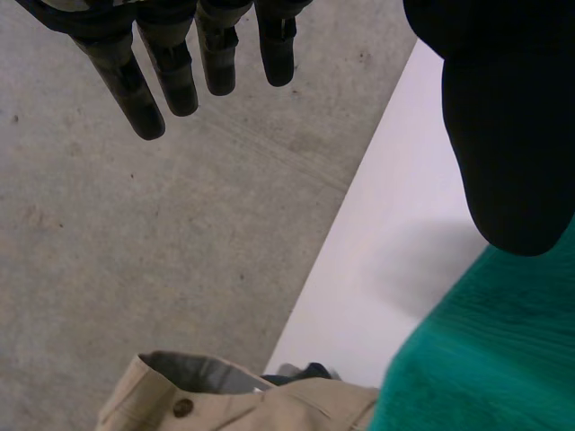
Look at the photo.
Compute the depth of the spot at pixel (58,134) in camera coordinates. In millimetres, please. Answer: It's roughly 506mm from the lens.
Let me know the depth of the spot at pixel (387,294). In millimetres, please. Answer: Somewhere near 336mm.
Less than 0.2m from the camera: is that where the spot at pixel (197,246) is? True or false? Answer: false
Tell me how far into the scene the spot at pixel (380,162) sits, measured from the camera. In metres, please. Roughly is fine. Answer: Maybe 0.51m.
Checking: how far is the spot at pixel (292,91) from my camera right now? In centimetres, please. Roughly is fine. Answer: Maybe 58cm.
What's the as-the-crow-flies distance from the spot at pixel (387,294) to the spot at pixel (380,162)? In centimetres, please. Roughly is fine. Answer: Approximately 24cm.
